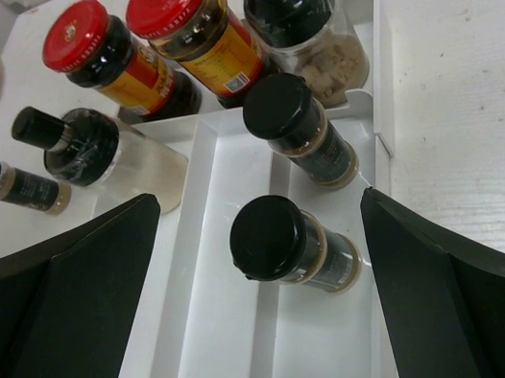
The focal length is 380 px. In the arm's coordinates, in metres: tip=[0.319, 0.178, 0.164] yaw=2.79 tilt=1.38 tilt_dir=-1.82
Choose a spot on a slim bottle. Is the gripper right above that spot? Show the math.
Slim bottle: pixel (11, 187)
Spot straight below the gripper: (297, 223)
Gap right in the picture ≈ -0.333 m
Gap up in the picture ≈ 0.096 m
Picture right, in the arm's axes = (cos(yaw), sin(yaw)) = (cos(2.79), sin(2.79)) = (-0.939, 0.344)
Picture up, in the arm's axes = (-sin(yaw), cos(yaw)) = (-0.344, -0.939)
Move = gap right × picture right + gap up × picture up = -0.333 × (-0.939, 0.344) + 0.096 × (-0.344, -0.939) = (0.280, -0.205) m
Target = tip + move = (0.319, 0.178) + (0.280, -0.205) = (0.599, -0.027) m
Distance to move = √(0.280² + (-0.205)²) = 0.347 m
Lined up (within 0.02 m)? 0.347 ≥ 0.02, so no
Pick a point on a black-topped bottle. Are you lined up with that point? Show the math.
Black-topped bottle: pixel (299, 10)
Spot straight below the gripper: (297, 223)
Gap right in the picture ≈ 0.010 m
Gap up in the picture ≈ 0.129 m
Picture right, in the arm's axes = (cos(yaw), sin(yaw)) = (cos(2.79), sin(2.79)) = (-0.939, 0.344)
Picture up, in the arm's axes = (-sin(yaw), cos(yaw)) = (-0.344, -0.939)
Move = gap right × picture right + gap up × picture up = 0.010 × (-0.939, 0.344) + 0.129 × (-0.344, -0.939) = (-0.054, -0.118) m
Target = tip + move = (0.319, 0.178) + (-0.054, -0.118) = (0.265, 0.060) m
Distance to move = √((-0.054)² + (-0.118)²) = 0.130 m
Lined up (within 0.02 m)? 0.130 ≥ 0.02, so no
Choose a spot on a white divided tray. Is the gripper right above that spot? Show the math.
White divided tray: pixel (222, 320)
Spot straight below the gripper: (297, 223)
Gap right in the picture ≈ -0.113 m
Gap up in the picture ≈ -0.033 m
Picture right, in the arm's axes = (cos(yaw), sin(yaw)) = (cos(2.79), sin(2.79)) = (-0.939, 0.344)
Picture up, in the arm's axes = (-sin(yaw), cos(yaw)) = (-0.344, -0.939)
Move = gap right × picture right + gap up × picture up = -0.113 × (-0.939, 0.344) + (-0.033) × (-0.344, -0.939) = (0.117, -0.008) m
Target = tip + move = (0.319, 0.178) + (0.117, -0.008) = (0.436, 0.170) m
Distance to move = √(0.117² + (-0.008)²) = 0.117 m
Lined up (within 0.02 m)? 0.117 ≥ 0.02, so no
